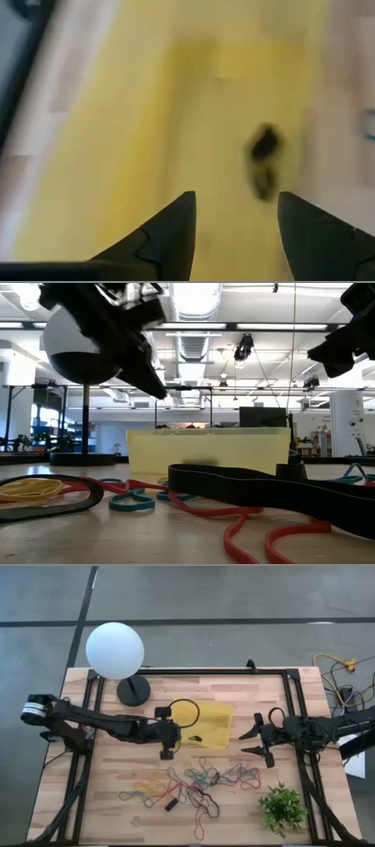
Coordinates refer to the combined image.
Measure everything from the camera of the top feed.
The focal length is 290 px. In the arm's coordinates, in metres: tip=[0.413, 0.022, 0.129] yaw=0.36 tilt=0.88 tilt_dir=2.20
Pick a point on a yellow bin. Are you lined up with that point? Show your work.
Yellow bin: pixel (149, 134)
Spot straight below the gripper: (275, 251)
Offset right in the image ≈ -0.112 m
Offset up in the image ≈ 0.117 m
Image right, in the arm's axes = (cos(yaw), sin(yaw)) = (cos(0.36), sin(0.36)) = (0.936, 0.352)
Image up, in the arm's axes = (-sin(yaw), cos(yaw)) = (-0.352, 0.936)
Move = offset right × image right + offset up × image up = -0.112 × (0.936, 0.352) + 0.117 × (-0.352, 0.936) = (-0.146, 0.070) m
Goal = tip + move = (0.413, 0.022) + (-0.146, 0.070) = (0.267, 0.092) m
Distance to move = √((-0.146)² + 0.070²) = 0.162 m
Lined up (within 0.02 m)? 0.162 ≥ 0.02, so no
